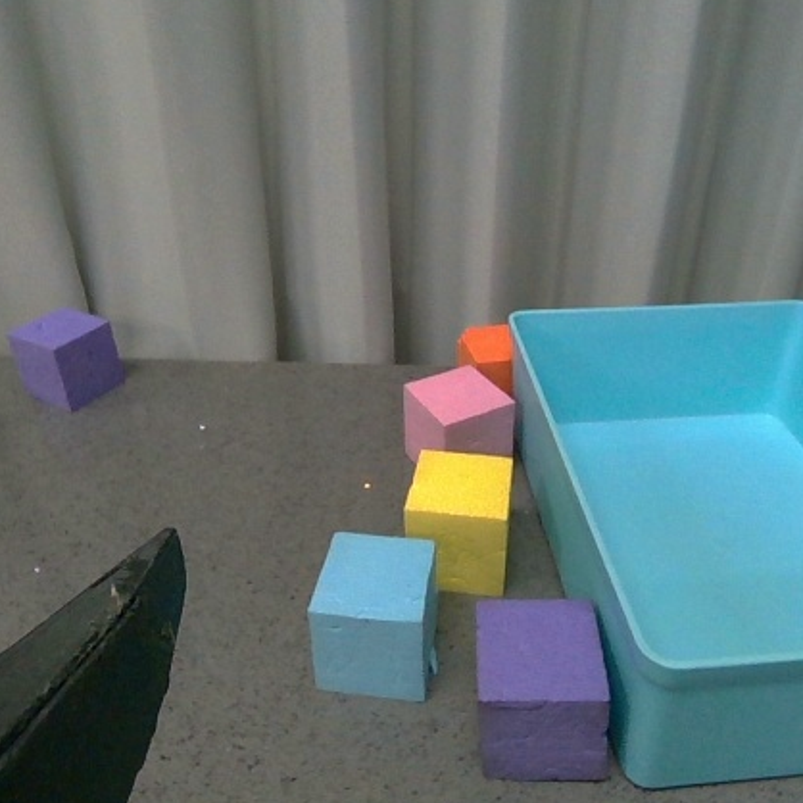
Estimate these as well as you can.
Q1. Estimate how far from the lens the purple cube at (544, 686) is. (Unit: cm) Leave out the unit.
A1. 33.8

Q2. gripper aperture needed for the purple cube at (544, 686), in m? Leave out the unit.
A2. 0.056

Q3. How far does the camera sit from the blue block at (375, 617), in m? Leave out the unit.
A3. 0.376

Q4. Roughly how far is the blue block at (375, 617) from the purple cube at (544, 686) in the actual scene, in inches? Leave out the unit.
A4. 3.5

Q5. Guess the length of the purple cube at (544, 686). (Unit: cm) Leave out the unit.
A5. 8.3

